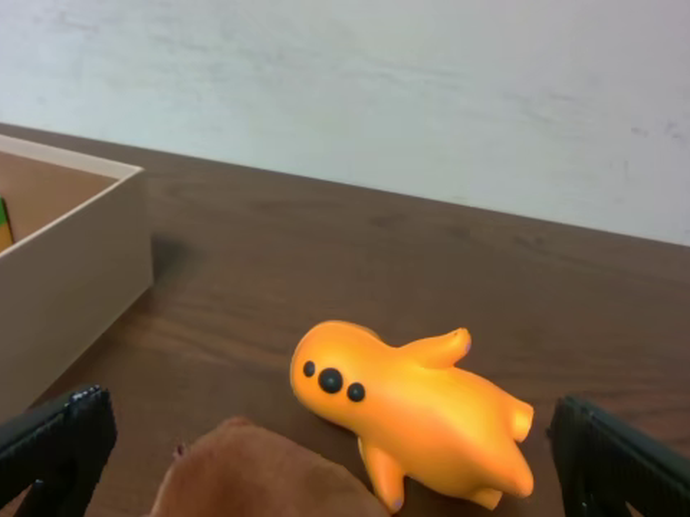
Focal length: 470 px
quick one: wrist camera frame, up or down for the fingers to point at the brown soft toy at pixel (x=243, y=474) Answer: Down
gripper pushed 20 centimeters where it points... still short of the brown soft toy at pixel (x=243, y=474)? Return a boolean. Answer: False
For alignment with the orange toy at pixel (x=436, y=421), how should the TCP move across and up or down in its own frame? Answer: 5.4 centimeters to the right, 10.3 centimeters down
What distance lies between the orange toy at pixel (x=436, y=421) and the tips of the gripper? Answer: About 15.9 centimeters
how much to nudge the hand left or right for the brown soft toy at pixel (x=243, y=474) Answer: 3.5 centimeters to the left
